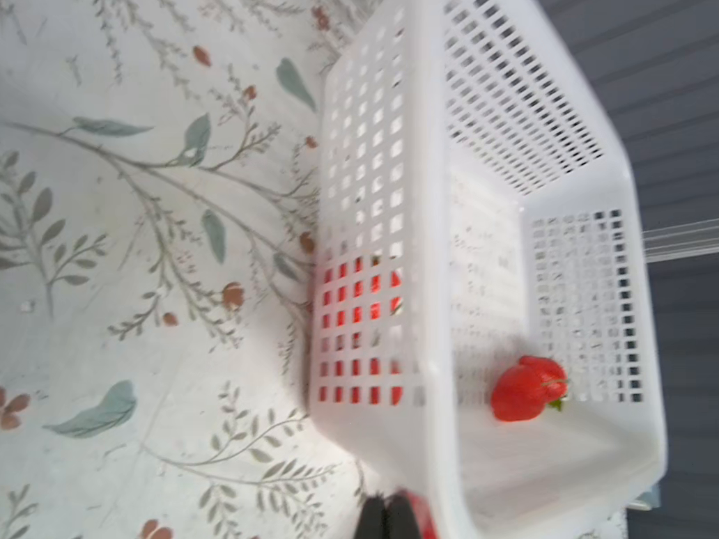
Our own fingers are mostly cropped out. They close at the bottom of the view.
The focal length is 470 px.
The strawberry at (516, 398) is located 28.8 cm from the end effector's fingertips.
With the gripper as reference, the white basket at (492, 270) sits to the right.
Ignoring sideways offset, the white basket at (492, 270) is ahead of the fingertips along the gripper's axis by 30.2 cm.
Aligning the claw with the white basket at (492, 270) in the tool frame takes 9.7 cm right and 11.1 cm down.
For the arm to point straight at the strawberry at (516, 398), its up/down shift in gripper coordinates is 16.6 cm down.
